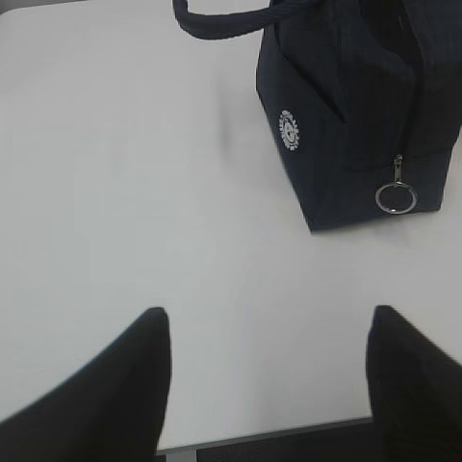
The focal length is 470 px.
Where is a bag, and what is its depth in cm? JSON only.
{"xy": [367, 82], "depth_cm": 30.5}
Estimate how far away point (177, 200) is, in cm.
44.9
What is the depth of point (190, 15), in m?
0.334
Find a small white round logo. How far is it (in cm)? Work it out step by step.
Pixel: (290, 132)
Edges: (283, 111), (294, 149)
Span in the image = sqrt((294 - 283)**2 + (149 - 111)**2) = 40 px
Real span ~ 3.5 cm
Distance = focal length * real span / span in the image = 470 * 3.5 / 40 = 41.1 cm
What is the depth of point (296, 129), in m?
0.399
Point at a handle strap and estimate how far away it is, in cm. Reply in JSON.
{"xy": [202, 26], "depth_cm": 33.0}
